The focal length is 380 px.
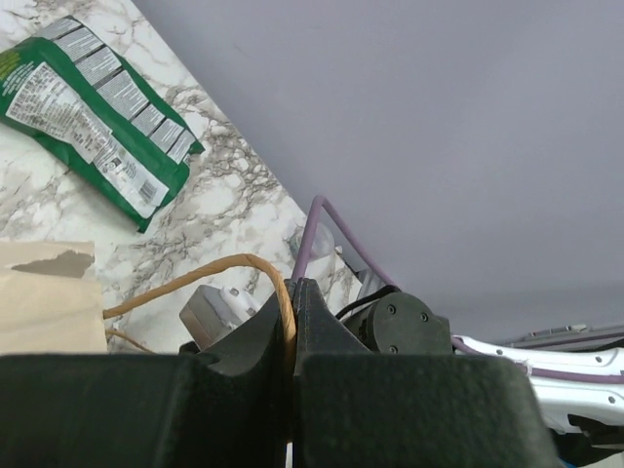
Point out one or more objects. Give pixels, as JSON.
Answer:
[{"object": "twine handle", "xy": [248, 264]}]

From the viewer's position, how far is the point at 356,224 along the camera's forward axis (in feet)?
2.481

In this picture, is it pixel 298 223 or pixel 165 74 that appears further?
pixel 298 223

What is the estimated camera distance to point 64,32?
17.11 inches

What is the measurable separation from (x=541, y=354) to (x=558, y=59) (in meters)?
0.378

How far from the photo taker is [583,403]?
322 mm

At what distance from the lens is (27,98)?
14.99 inches

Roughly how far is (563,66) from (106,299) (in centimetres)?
62.5

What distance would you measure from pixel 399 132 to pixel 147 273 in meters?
0.428

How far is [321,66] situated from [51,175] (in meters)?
0.400

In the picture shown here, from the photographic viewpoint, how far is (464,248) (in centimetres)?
70.4

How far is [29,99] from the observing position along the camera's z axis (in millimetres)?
382

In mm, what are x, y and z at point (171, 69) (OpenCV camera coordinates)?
(-227, -266, 596)

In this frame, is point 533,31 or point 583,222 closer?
point 533,31

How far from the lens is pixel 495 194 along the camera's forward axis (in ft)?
2.040

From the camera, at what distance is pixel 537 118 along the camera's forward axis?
533 mm

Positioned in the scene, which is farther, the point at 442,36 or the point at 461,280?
the point at 461,280

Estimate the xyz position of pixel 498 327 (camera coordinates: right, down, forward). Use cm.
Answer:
(38.2, 18.3, 79.2)
